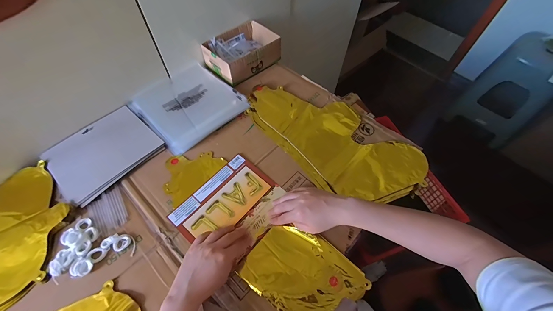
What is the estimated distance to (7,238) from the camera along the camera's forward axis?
431 mm

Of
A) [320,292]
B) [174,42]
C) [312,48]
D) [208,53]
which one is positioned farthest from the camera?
[312,48]

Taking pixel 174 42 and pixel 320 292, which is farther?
pixel 174 42

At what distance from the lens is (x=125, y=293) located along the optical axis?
0.39m

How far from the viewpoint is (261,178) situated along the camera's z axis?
0.52 m

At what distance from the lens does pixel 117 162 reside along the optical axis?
1.854 ft

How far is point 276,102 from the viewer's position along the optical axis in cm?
63.2

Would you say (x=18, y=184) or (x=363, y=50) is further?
(x=363, y=50)

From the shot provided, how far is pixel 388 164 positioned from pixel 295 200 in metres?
0.25

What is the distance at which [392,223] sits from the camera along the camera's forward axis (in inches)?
15.47

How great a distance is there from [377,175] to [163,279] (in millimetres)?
459

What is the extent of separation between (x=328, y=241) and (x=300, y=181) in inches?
5.15

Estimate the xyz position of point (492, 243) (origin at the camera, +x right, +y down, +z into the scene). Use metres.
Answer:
(0.313, 0.127, 0.353)

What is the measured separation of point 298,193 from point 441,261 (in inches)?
9.74

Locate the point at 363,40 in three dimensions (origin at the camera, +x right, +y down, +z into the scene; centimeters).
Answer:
(65.5, -86.8, 183.5)

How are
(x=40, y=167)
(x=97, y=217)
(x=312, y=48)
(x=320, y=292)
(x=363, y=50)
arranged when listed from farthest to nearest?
(x=363, y=50) > (x=312, y=48) > (x=40, y=167) > (x=97, y=217) > (x=320, y=292)

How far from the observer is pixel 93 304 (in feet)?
1.25

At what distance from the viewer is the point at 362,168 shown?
544 millimetres

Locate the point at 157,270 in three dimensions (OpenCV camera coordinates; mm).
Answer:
(-204, 196, 417)

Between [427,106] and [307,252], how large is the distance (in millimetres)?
1805

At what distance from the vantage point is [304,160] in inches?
21.32

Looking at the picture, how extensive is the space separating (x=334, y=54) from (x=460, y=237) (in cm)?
132.2

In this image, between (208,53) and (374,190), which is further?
(208,53)
